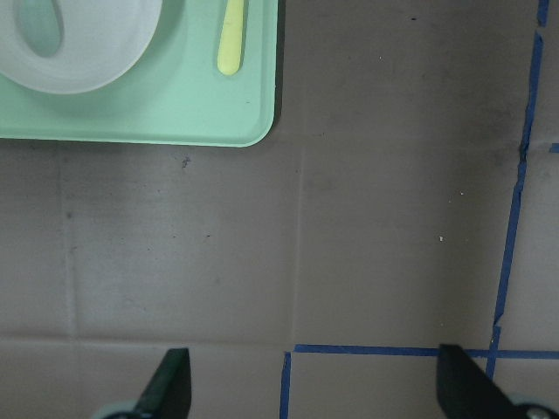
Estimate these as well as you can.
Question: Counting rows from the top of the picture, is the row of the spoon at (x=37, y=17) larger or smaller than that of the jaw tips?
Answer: Smaller.

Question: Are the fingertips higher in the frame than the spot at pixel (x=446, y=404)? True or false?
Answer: True.

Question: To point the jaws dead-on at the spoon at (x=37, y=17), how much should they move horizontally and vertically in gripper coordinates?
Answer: 249 millimetres left / 220 millimetres up.

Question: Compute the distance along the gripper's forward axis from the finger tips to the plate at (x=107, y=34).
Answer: Roughly 254 millimetres.

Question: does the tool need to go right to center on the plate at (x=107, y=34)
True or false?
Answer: False.

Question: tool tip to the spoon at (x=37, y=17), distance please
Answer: Roughly 416 millimetres.

